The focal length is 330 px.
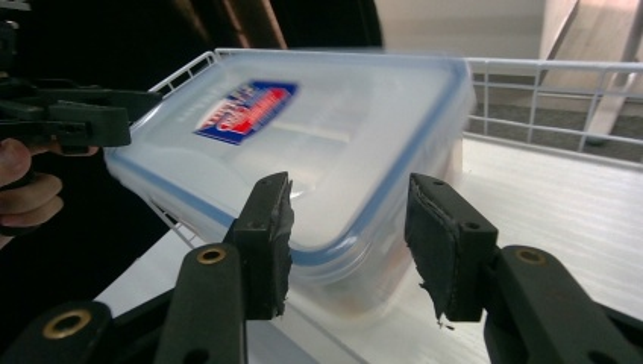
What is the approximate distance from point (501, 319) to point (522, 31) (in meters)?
1.728

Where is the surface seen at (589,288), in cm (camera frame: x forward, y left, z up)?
(30.9, -25.3, -10.2)

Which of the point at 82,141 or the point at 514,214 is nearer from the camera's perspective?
the point at 82,141

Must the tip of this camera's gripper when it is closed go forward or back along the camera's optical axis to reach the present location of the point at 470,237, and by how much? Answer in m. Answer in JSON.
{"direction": "back", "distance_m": 0.042}

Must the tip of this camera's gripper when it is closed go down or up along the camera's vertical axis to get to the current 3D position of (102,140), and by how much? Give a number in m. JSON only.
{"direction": "up", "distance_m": 0.030}

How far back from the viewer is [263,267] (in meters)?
0.072

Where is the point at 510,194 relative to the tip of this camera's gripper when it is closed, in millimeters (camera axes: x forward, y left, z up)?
(303, -231, -10)

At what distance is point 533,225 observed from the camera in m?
0.377

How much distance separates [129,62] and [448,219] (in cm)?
125.7

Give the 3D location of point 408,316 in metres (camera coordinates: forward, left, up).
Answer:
(0.327, -0.087, -0.134)

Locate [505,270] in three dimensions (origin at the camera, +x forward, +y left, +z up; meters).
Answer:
(0.064, -0.036, -0.018)

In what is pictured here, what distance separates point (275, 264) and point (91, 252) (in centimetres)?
132.9

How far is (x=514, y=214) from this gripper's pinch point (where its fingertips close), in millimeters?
362

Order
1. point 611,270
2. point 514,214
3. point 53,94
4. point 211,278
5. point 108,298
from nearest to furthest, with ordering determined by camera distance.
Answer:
point 211,278
point 53,94
point 611,270
point 514,214
point 108,298

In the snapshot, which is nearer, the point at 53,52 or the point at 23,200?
the point at 23,200

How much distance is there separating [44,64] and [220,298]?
1209 millimetres

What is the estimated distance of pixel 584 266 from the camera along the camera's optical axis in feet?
1.074

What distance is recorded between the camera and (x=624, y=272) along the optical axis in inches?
12.32

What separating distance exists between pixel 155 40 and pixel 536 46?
5.045 feet

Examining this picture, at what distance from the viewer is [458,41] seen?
63.84 inches

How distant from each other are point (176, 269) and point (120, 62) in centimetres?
87.3

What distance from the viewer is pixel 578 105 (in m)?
1.380

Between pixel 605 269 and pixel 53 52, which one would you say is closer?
pixel 605 269

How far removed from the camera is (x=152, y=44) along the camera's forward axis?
43.47 inches

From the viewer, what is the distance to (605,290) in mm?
304

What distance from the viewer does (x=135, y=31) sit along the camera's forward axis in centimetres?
105.8

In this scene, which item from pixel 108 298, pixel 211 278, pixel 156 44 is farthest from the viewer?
pixel 156 44
